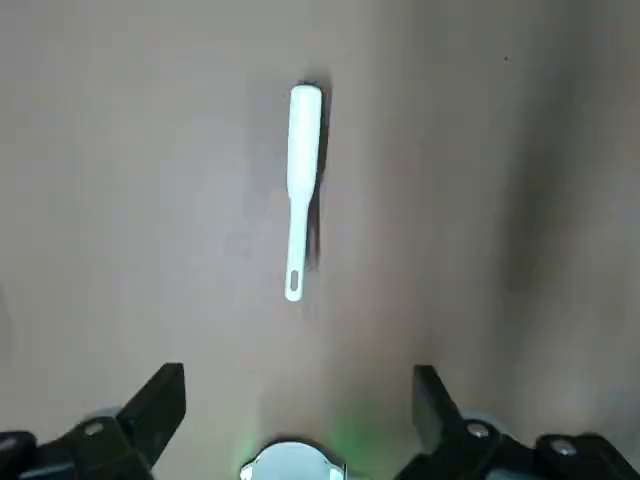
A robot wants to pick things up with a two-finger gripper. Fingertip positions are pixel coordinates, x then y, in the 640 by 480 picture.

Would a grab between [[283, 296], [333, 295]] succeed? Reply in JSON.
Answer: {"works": false, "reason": "off_balance"}

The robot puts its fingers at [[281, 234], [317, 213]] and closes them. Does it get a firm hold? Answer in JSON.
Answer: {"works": true}

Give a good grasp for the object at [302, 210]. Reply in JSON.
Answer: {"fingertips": [[281, 189], [320, 192]]}

